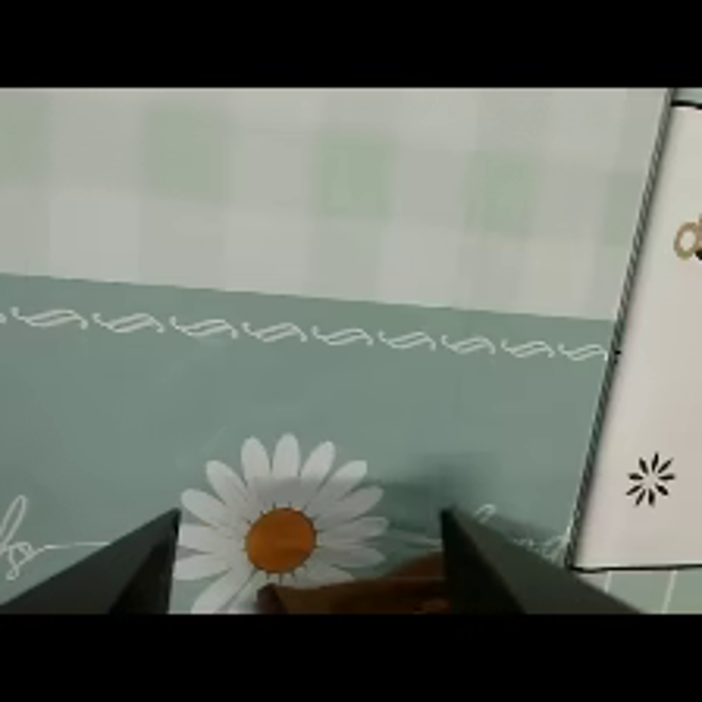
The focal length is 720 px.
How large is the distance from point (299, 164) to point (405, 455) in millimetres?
166

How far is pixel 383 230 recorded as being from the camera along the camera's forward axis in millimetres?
366

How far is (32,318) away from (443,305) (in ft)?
0.678

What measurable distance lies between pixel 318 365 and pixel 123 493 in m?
0.119

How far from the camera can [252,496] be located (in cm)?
38.3

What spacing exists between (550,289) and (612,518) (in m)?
0.153

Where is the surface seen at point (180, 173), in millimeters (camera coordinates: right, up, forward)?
(-58, 101, 335)

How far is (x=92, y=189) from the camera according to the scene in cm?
32.7

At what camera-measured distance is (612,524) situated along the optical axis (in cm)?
44.5

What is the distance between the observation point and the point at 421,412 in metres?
0.396

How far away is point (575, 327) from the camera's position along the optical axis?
40.6cm

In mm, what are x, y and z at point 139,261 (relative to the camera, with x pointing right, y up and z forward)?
(-78, 61, 340)

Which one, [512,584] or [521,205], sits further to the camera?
[521,205]

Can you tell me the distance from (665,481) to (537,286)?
157 millimetres

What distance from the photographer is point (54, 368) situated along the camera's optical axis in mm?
342

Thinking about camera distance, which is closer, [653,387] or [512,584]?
[512,584]

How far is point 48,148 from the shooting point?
0.319 m

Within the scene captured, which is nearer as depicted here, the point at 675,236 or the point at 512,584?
the point at 512,584

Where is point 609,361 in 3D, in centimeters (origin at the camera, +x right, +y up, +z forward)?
(17.7, 1.7, 41.8)

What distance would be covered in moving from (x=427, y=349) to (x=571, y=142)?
131 millimetres

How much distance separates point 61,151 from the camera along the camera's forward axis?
32.0 cm
